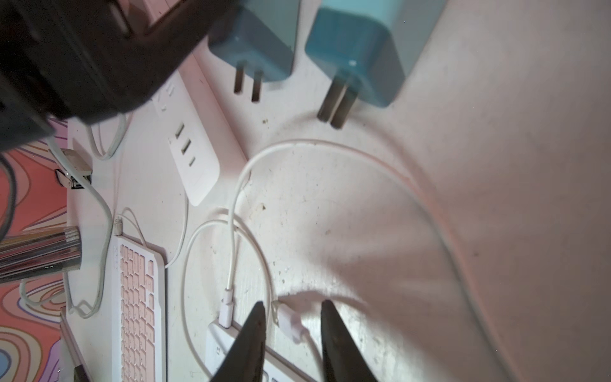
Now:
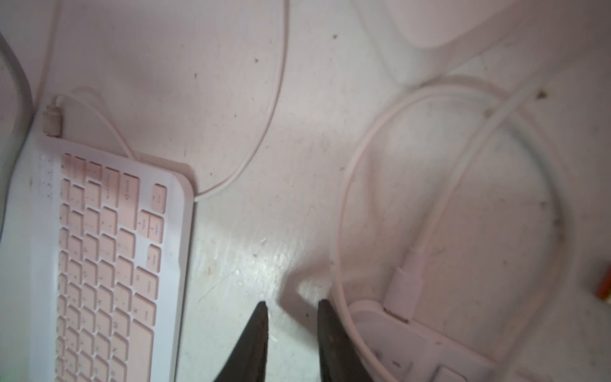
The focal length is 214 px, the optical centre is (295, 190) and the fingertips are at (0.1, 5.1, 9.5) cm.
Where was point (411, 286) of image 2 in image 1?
[226, 310]
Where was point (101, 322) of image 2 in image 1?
[136, 342]
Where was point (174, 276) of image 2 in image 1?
[158, 311]
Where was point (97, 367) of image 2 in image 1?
[136, 372]
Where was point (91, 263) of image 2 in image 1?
[131, 305]
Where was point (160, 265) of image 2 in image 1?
[154, 305]
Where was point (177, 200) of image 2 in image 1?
[155, 268]
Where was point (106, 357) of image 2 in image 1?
[139, 364]
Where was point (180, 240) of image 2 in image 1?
[158, 290]
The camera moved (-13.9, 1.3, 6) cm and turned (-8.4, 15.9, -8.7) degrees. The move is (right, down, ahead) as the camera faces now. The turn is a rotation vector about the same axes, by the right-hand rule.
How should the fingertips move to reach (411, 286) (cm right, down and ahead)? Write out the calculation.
Match in image 1: (226, 310)
Lens distortion: small
Without the rotation = (226, 310) rotated by (8.4, -15.9, 8.7) degrees = (142, 269)
Parallax in x = 142 - 411 = -269 px
Pixels from centre = 142 - 295 = -153 px
Depth = (focal length · move right - pixels from centre · move ahead) / parallax = (214 · (-13.9) - (-153) · 6) / (-269) = (-2974.6 - (-918)) / (-269) = -2056.6 / (-269) = 7.6 cm
Right of the camera ≈ 4.2 cm
Down from the camera ≈ 3.2 cm
Offset = (right, down, depth) - fingertips = (4.2, 3.2, 7.6) - (0.1, 5.1, 9.5) = (4.1, -1.9, -1.9) cm
Would the fingertips close on that exact spot? no
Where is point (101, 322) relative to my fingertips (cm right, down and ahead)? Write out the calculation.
Match in image 1: (136, 342)
Lens distortion: small
Without the rotation = (136, 342) rotated by (8.4, -15.9, 8.7) degrees = (14, 302)
Parallax in x = 14 - 101 = -87 px
Pixels from centre = 14 - 295 = -281 px
Depth = (focal length · move right - pixels from centre · move ahead) / parallax = (214 · (-13.9) - (-281) · 6) / (-87) = (-2974.6 - (-1686)) / (-87) = -1288.6 / (-87) = 14.8 cm
Right of the camera ≈ -13.5 cm
Down from the camera ≈ 8.6 cm
Offset = (right, down, depth) - fingertips = (-13.5, 8.6, 14.8) - (0.1, 5.1, 9.5) = (-13.6, 3.5, 5.3) cm
Would the fingertips close on that exact spot? no
